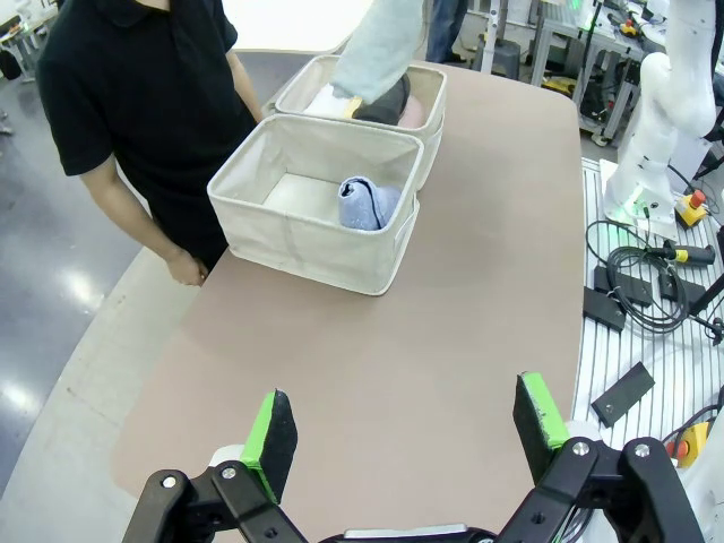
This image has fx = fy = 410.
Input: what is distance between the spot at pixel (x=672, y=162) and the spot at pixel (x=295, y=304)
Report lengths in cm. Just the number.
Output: 223.9
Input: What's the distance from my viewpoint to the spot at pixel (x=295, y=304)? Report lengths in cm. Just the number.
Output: 61.1
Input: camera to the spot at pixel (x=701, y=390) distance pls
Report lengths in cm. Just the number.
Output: 62.5
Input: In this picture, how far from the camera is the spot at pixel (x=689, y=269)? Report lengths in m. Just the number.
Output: 0.785
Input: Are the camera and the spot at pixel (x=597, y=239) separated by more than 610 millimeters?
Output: Yes
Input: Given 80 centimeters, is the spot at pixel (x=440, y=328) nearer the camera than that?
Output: Yes
